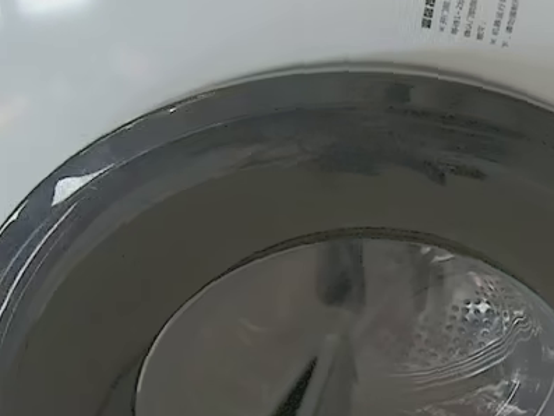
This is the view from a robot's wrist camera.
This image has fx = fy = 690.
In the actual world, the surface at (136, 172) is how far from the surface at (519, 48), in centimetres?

Close to 19.0 centimetres.

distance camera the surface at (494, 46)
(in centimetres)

Approximately 31.4 centimetres.

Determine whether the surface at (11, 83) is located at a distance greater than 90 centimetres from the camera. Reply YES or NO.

NO.

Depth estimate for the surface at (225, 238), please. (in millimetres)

359 millimetres from the camera.

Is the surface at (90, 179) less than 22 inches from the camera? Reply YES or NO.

YES.

